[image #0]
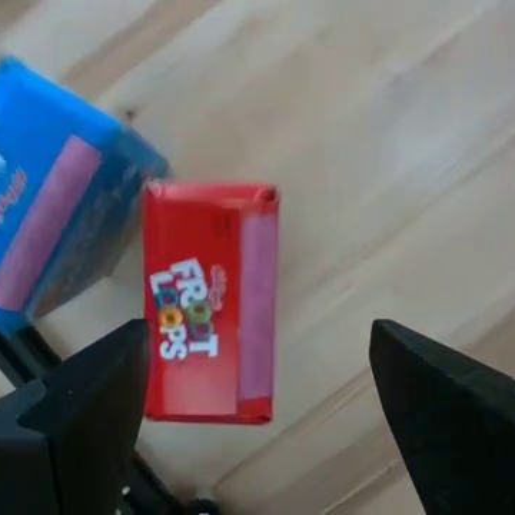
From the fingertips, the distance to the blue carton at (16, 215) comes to 8.0cm.
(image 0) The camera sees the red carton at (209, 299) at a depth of 13.6cm.
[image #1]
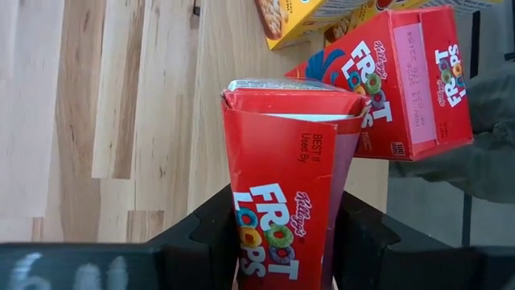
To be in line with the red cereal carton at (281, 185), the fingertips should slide 0.4cm to the left.
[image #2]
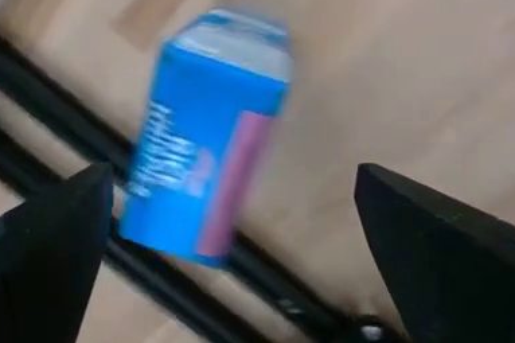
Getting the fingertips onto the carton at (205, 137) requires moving 0.9cm to the left, 0.0cm up and 2.8cm forward.
